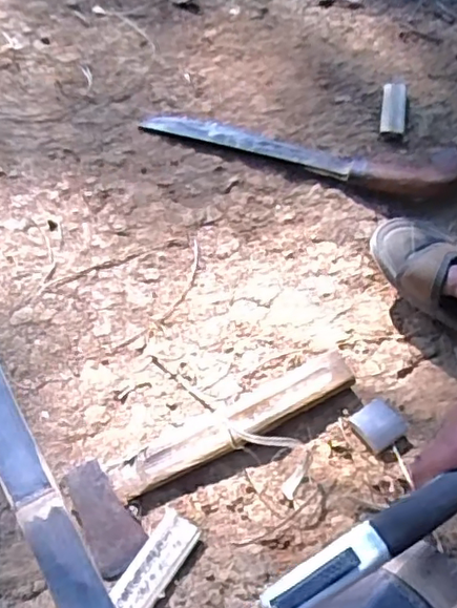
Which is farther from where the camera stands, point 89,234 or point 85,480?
point 89,234

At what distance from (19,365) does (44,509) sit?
221mm

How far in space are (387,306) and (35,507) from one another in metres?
0.404

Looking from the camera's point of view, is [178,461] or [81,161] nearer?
[178,461]

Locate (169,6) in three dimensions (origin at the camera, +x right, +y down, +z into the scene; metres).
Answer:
(-0.089, -0.447, 0.946)

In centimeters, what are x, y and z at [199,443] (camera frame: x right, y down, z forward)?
(-2.5, 11.9, 52.5)

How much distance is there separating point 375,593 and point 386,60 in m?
0.764

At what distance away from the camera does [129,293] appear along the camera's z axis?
630 mm

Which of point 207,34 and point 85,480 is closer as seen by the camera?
point 85,480

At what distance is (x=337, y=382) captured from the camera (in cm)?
56.8

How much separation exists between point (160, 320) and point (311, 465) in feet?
0.659

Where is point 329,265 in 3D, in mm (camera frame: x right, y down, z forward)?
(106, -41, 663)

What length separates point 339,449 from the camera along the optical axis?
0.557 meters

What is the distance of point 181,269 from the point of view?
65.6cm

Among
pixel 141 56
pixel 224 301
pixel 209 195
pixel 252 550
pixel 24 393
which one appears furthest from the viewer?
pixel 141 56

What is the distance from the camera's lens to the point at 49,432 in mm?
540

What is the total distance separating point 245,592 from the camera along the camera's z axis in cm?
47.5

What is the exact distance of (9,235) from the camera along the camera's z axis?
26.15 inches

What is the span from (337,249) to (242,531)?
0.319 metres

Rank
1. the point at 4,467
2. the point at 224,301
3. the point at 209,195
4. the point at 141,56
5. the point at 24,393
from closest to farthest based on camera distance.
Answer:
the point at 4,467 < the point at 24,393 < the point at 224,301 < the point at 209,195 < the point at 141,56

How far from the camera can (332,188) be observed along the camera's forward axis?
722 millimetres

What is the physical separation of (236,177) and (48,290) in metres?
0.255

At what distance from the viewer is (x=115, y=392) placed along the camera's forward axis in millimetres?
564
